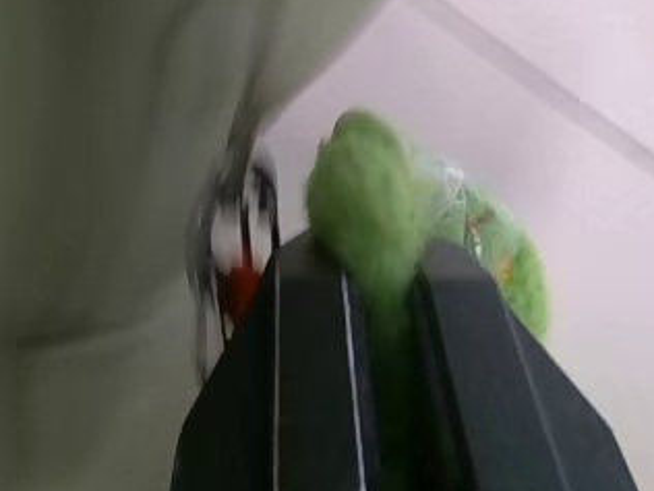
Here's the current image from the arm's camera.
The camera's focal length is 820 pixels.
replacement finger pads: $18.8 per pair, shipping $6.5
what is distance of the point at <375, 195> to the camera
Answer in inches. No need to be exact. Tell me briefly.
About 3 inches.
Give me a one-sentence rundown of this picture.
A blurry close-up of dark gripper fingers around a fuzzy green object, with a round green item behind it and something red with dark loops to the left, over a pale surface.
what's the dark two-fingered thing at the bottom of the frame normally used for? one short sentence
It's a gripper, used for grasping and picking up objects.
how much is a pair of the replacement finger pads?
$18.8 per pair
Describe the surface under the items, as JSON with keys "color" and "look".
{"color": "whitish", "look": "smooth, with a straight line across it"}
